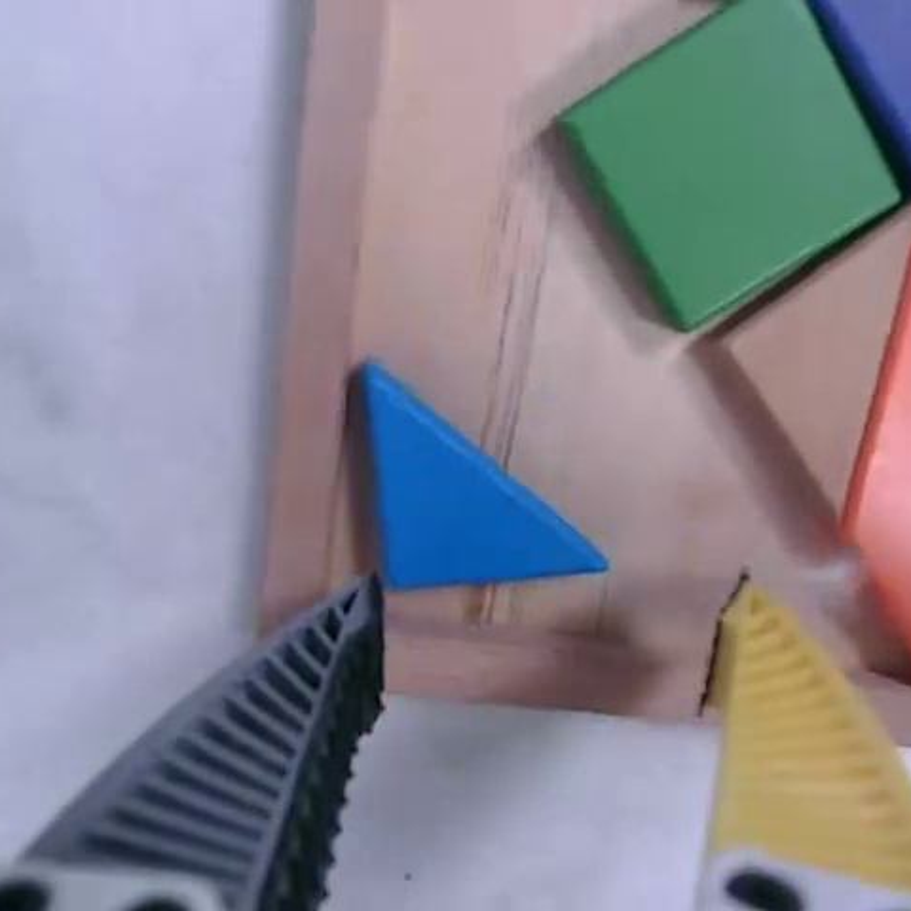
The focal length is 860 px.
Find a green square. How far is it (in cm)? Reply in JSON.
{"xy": [729, 160], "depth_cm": 11.6}
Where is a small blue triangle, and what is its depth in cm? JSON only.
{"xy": [454, 501], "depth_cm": 12.5}
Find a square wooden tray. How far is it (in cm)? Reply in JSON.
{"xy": [399, 228], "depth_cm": 12.4}
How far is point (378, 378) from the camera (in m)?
0.122
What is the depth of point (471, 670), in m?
0.136
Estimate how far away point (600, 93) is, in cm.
11.4
